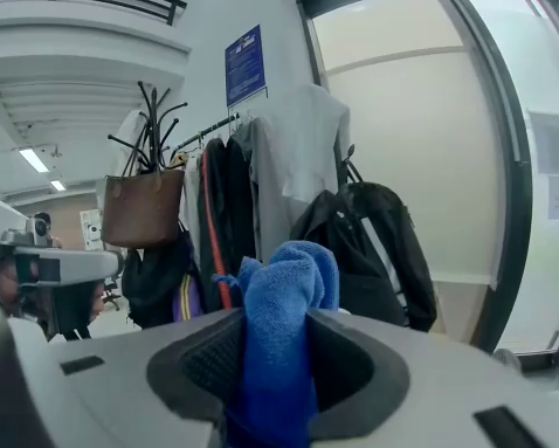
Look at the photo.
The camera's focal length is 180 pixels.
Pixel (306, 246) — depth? About 12.2 centimeters.
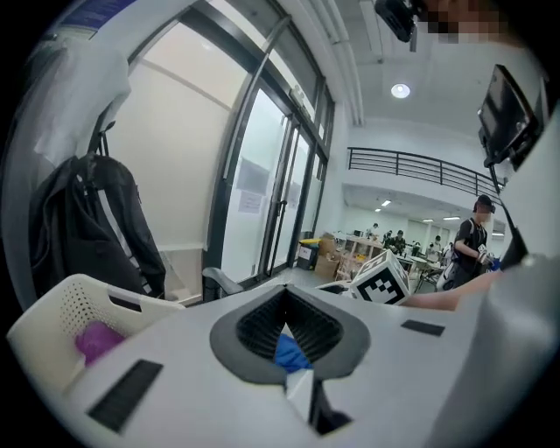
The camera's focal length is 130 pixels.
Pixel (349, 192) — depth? About 421.6 centimeters.
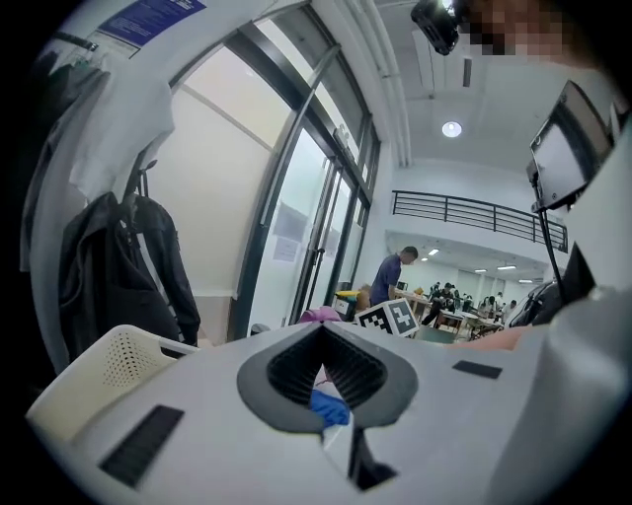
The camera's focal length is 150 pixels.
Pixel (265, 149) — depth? About 102.9 centimeters.
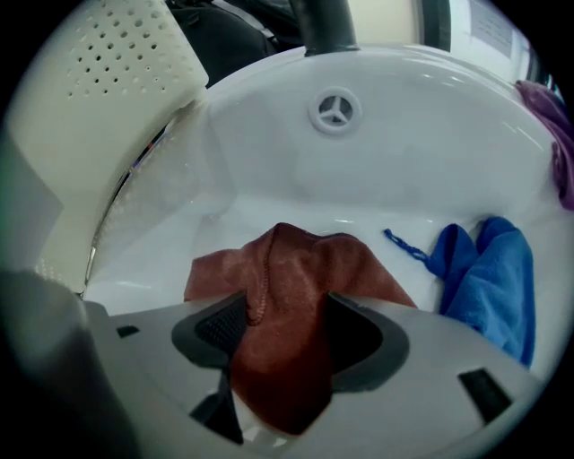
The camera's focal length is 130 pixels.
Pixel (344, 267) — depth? About 9.5 centimeters.
